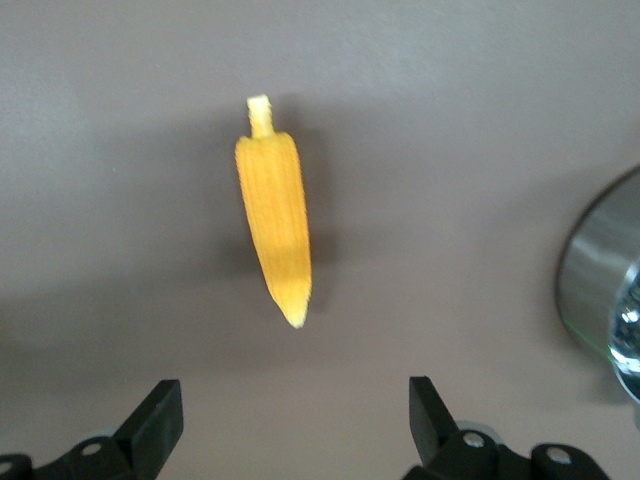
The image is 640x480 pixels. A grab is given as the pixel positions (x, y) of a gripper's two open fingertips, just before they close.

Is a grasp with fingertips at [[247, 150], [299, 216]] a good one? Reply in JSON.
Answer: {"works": false, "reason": "too_narrow"}

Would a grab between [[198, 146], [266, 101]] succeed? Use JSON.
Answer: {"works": false, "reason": "slips"}

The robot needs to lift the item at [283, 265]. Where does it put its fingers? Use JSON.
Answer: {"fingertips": [[241, 224], [318, 215]]}

